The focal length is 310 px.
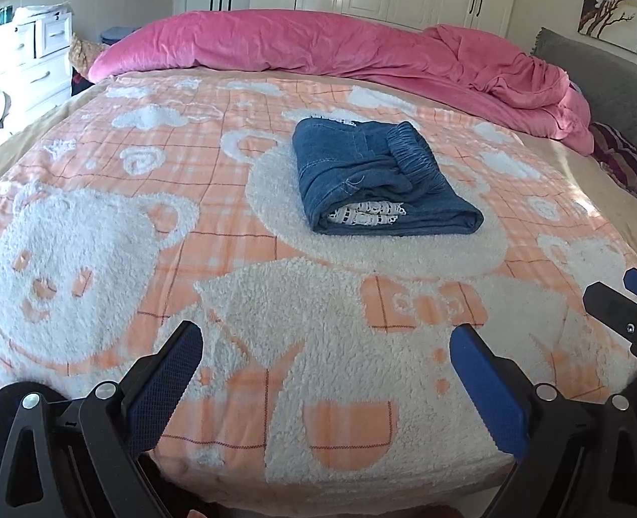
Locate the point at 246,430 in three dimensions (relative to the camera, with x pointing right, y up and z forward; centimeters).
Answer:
(-4.3, -10.2, 16.0)

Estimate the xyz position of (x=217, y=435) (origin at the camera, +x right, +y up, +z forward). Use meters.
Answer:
(-0.061, -0.106, 0.156)

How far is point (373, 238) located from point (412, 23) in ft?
9.227

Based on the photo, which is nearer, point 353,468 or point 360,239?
point 353,468

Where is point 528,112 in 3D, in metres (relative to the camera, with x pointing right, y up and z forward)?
(0.668, 0.455, 0.732)

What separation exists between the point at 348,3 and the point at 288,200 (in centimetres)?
269.7

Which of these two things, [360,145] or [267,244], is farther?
[360,145]

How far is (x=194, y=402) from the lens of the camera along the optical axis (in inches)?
6.42

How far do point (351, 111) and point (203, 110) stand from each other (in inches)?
10.77

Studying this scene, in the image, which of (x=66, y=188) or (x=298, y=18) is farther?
(x=298, y=18)

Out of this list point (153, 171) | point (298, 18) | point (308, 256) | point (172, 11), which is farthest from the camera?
point (172, 11)

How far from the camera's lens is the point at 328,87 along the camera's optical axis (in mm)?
587

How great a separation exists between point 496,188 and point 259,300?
0.380 meters

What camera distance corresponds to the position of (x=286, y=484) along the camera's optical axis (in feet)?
0.500

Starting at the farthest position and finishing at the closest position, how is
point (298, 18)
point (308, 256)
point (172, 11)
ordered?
point (172, 11)
point (298, 18)
point (308, 256)

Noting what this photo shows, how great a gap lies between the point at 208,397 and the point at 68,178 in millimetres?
322

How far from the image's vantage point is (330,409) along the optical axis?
6.77 inches

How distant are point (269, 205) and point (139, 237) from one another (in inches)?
4.93

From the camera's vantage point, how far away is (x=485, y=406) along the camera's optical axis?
0.077m

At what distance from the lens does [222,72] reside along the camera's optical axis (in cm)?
69.1

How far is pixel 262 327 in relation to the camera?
19.8 cm

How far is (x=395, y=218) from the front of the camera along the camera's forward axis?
10.96 inches

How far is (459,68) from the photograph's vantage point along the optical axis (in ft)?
2.463
